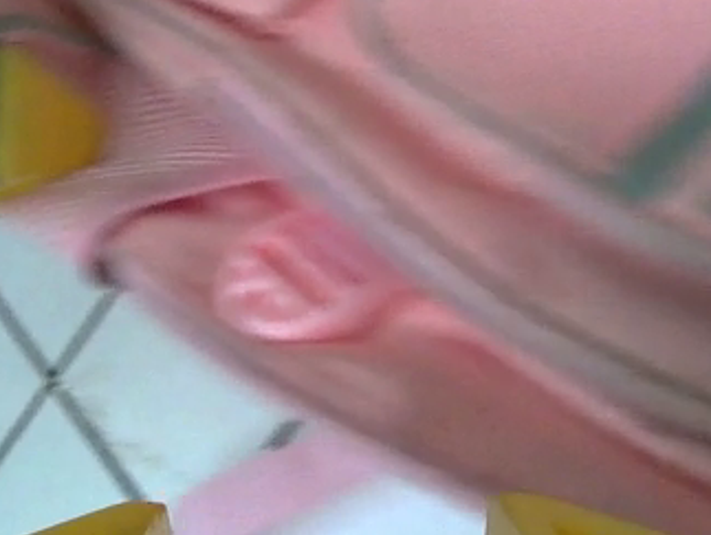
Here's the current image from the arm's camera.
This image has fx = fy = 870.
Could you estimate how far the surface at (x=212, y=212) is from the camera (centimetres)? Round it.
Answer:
21
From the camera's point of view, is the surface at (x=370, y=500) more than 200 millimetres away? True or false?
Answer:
true
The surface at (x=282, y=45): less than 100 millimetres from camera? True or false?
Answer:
false
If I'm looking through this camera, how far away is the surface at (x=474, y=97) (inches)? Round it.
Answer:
7
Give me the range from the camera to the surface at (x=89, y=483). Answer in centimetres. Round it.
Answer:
31
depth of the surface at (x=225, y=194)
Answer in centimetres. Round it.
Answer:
22
